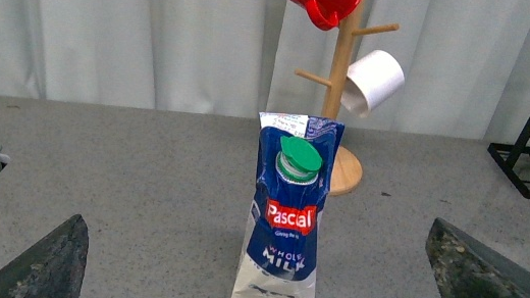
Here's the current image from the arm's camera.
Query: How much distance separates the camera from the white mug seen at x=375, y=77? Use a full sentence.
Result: The image puts the white mug seen at x=375, y=77 at a depth of 0.514 meters.
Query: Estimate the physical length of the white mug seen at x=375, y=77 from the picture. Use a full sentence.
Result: The length of the white mug seen at x=375, y=77 is about 0.086 meters.
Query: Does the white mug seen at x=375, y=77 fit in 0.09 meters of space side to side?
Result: yep
